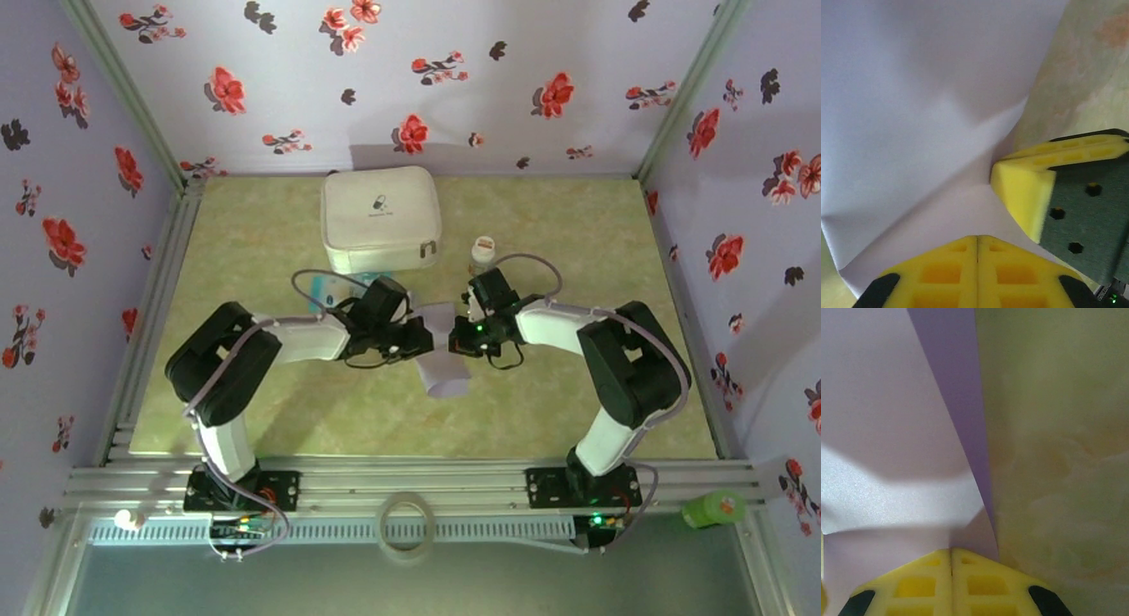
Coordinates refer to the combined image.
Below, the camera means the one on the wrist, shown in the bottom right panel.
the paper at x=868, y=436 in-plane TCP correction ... Left 3 centimetres and up 4 centimetres.
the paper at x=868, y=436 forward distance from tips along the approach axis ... 2 centimetres.
